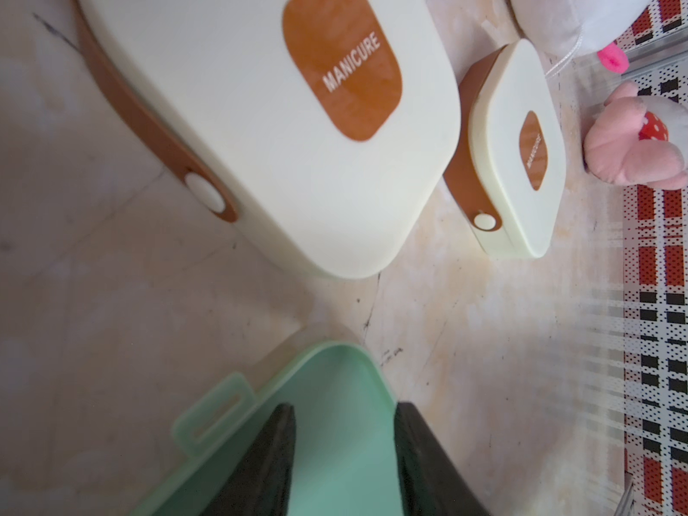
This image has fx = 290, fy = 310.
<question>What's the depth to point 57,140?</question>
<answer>Its depth is about 7 cm.</answer>
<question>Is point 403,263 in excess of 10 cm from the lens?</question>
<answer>yes</answer>
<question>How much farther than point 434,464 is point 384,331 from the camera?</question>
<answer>About 6 cm.</answer>
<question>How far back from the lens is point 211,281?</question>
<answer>Approximately 9 cm.</answer>
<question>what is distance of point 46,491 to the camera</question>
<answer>I'd estimate 6 cm.</answer>
